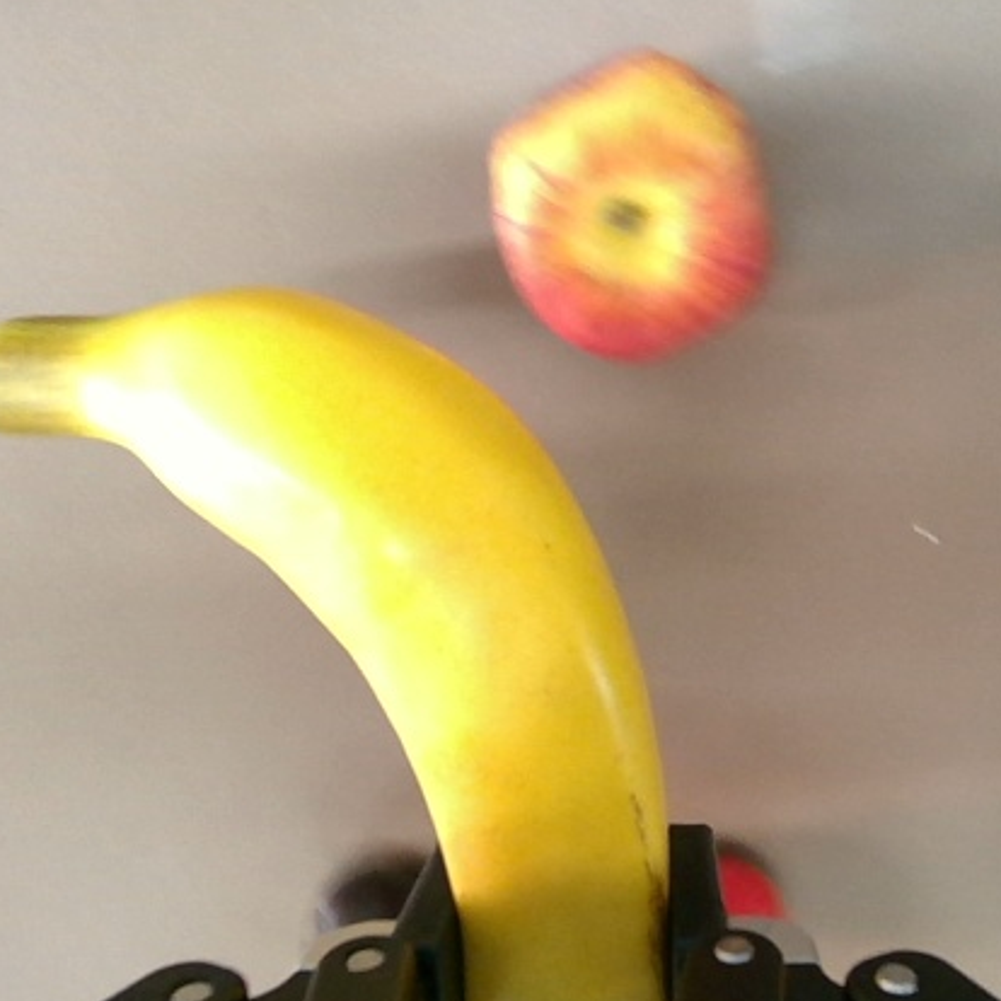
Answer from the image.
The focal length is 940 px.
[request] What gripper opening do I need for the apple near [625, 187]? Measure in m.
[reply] 0.066m.
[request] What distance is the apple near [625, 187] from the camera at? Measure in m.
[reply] 0.218m.
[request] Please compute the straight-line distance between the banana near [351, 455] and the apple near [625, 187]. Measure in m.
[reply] 0.123m.
